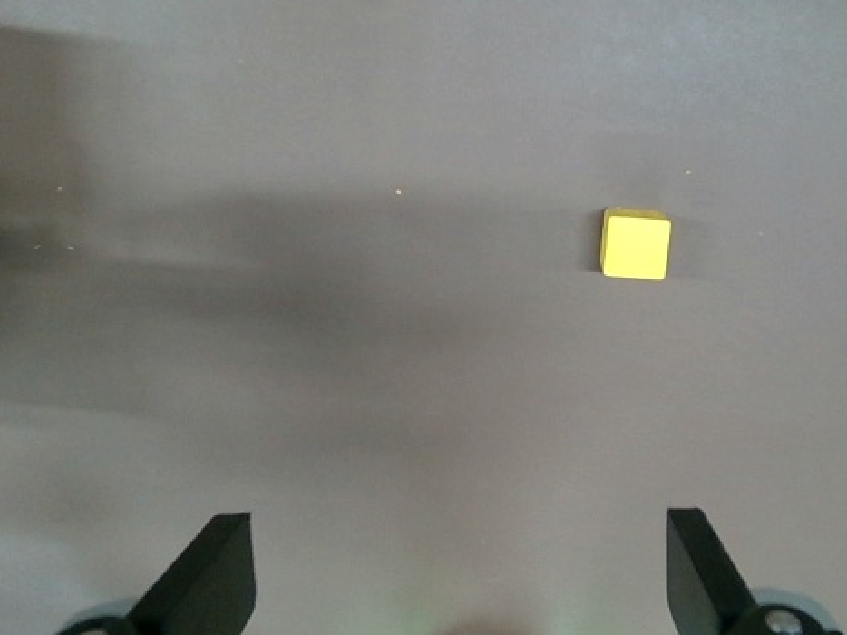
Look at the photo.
the block axial distance ahead of gripper	39.7 cm
wrist-cam end effector alignment to the block	11.6 cm right, 3.3 cm up
